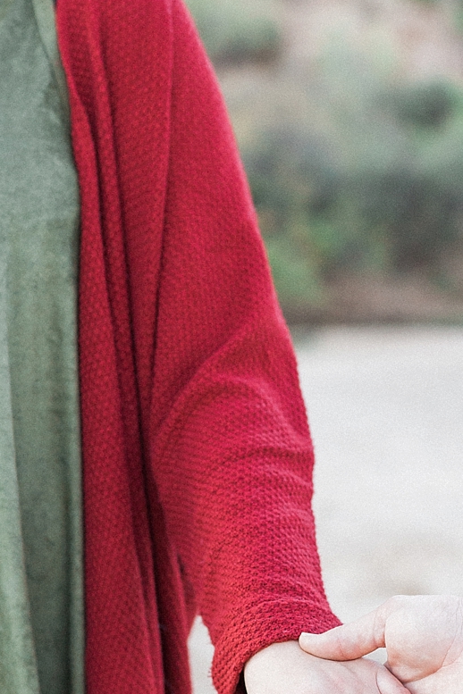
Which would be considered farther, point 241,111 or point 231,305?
point 241,111

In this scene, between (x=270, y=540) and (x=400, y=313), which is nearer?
(x=270, y=540)

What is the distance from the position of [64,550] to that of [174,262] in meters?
0.30

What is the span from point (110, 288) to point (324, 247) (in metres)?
10.2

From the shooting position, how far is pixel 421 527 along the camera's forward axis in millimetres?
4909

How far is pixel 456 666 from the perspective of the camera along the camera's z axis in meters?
1.11

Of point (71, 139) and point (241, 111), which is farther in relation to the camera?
point (241, 111)

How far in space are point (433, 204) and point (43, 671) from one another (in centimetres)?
1063

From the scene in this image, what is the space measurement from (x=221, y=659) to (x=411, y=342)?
8.79 meters

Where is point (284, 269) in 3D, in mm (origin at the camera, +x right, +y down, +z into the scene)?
(452, -659, 10790)

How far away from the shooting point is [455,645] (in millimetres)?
1116

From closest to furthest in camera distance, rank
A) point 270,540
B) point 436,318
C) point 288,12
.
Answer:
point 270,540, point 436,318, point 288,12

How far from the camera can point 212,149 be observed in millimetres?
1219

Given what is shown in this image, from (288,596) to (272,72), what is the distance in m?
11.9

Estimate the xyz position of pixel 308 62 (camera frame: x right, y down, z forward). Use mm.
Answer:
(761, -2805, 12641)

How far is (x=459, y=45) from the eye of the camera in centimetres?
1352

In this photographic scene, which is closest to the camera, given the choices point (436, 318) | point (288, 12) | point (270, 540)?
point (270, 540)

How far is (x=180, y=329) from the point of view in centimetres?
119

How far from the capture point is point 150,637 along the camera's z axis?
1.22 meters

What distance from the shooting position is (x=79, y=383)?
1202 millimetres

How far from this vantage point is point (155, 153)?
3.91 ft

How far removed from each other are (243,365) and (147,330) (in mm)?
102

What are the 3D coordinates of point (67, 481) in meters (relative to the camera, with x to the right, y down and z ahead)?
(-0.16, 0.13, 1.22)
